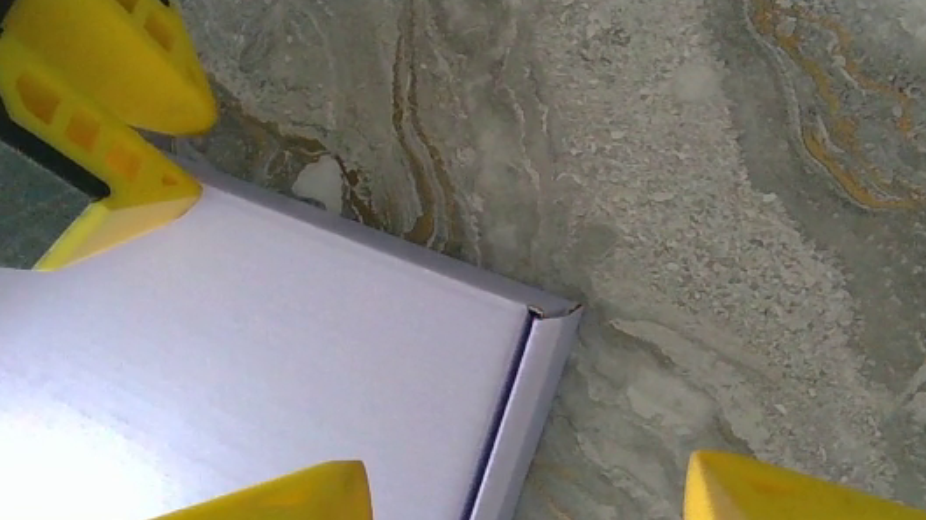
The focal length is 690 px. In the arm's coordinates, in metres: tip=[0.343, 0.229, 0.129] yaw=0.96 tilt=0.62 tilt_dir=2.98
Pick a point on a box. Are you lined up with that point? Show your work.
Box: pixel (223, 354)
Where the gripper would land, going straight down: (639, 390)
Offset right in the image ~ -0.110 m
Offset up in the image ~ 0.013 m
Image right, in the arm's axes = (cos(yaw), sin(yaw)) = (cos(0.96), sin(0.96)) = (0.574, 0.819)
Image up, in the arm's axes = (-sin(yaw), cos(yaw)) = (-0.819, 0.574)
Move = offset right * image right + offset up * image up = -0.110 * (0.574, 0.819) + 0.013 * (-0.819, 0.574) = (-0.074, -0.083) m
Target = tip + move = (0.343, 0.229) + (-0.074, -0.083) = (0.269, 0.146) m
Length of the move = sqrt((-0.074)**2 + (-0.083)**2) = 0.111 m
Lined up (within 0.02 m)? 0.111 >= 0.02, so no
